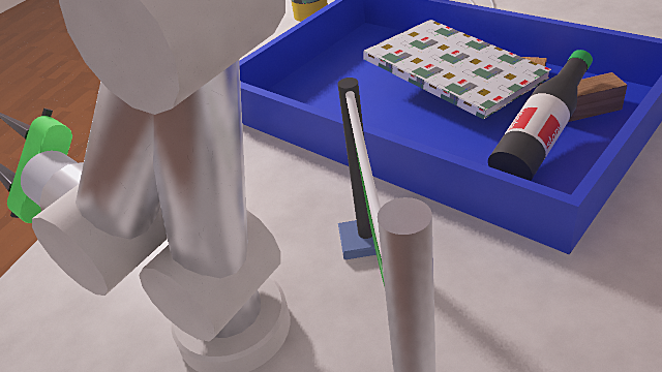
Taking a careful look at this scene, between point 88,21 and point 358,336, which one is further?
point 358,336

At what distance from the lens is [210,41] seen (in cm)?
36.0

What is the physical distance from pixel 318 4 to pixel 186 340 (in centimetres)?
83.5

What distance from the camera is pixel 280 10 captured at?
1.351 feet

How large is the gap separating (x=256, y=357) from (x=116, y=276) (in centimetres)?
16.6

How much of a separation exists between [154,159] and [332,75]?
25.92 inches

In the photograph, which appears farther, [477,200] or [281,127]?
[281,127]

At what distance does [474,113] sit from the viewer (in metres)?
0.873

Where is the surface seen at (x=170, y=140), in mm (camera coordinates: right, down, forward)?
(-116, -33, 433)

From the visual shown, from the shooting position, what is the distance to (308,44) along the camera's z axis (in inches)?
44.05

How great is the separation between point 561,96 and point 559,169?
9.7 cm

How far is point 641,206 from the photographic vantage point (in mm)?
745

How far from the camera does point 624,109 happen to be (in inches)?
35.25

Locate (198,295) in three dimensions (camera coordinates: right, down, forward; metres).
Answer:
(-0.122, 0.100, 0.547)

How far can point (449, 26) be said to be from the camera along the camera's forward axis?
1104mm

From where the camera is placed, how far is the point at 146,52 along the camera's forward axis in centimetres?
35.1

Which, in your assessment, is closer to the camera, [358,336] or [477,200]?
[358,336]
